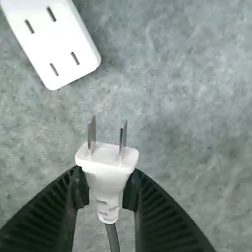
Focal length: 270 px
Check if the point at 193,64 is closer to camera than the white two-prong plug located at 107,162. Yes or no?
no
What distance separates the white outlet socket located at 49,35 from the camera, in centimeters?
around 13.0 centimeters
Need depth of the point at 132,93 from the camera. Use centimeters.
around 16.4 centimeters
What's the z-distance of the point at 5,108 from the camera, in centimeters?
around 16.4 centimeters
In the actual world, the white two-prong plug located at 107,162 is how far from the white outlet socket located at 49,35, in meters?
around 0.067 meters
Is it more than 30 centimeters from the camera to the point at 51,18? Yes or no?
no
